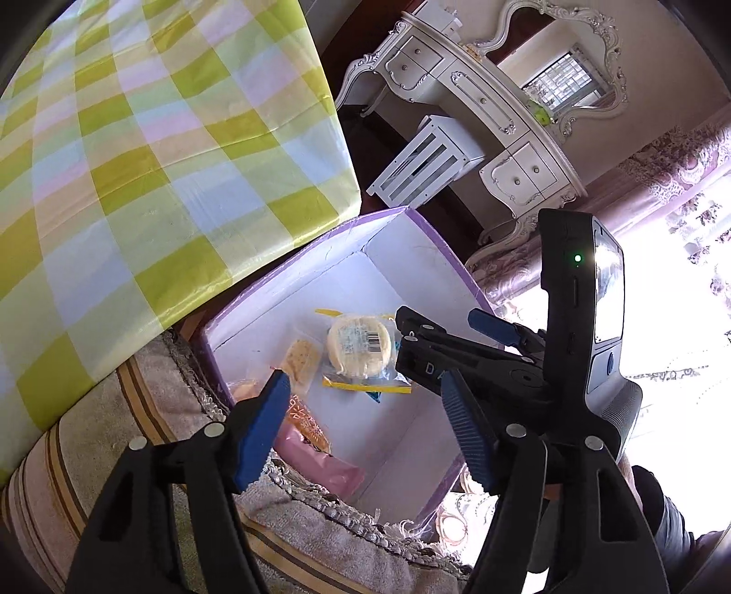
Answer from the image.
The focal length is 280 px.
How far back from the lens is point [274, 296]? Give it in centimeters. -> The depth is 30.2 centimeters.
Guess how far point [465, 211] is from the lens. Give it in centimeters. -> The depth is 165.1 centimeters.
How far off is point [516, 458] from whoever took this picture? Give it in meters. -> Close to 0.060 meters.
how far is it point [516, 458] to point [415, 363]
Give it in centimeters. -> About 8.4 centimeters apart.
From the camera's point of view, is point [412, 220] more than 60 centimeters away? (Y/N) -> N.
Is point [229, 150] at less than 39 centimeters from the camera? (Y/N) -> Y.
